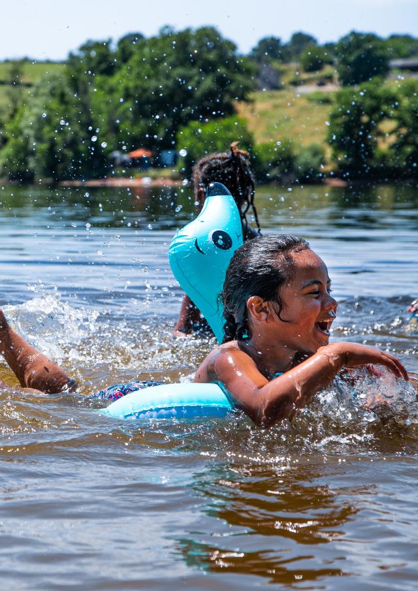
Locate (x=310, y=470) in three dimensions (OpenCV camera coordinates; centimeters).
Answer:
(42, 72, 346)

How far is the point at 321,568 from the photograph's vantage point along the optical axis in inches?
100

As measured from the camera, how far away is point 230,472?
341 cm

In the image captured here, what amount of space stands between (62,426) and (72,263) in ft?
26.6

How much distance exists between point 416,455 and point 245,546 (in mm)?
1271

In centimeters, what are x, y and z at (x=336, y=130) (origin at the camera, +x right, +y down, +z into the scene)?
(899, -1165, 5969)

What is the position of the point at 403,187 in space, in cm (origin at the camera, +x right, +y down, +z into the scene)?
(1006, -561, 4366)

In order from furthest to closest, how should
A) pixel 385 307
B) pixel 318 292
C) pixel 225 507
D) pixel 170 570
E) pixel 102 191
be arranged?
1. pixel 102 191
2. pixel 385 307
3. pixel 318 292
4. pixel 225 507
5. pixel 170 570

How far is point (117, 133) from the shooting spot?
6412 centimetres

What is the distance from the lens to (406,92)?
61.0 meters

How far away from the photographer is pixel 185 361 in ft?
20.4

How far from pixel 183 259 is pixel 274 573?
2.97m

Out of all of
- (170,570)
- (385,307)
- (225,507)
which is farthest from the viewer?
(385,307)

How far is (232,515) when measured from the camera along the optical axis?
2.95 m

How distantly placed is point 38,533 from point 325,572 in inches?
37.8

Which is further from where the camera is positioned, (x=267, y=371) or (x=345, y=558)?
(x=267, y=371)

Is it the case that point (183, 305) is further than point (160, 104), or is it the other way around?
point (160, 104)

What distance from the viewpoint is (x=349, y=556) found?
2637mm

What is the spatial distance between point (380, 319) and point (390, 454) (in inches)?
183

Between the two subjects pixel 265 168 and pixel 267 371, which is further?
pixel 265 168

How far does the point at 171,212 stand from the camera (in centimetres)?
2377

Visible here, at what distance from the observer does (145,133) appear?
6103 centimetres

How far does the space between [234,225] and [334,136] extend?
180ft
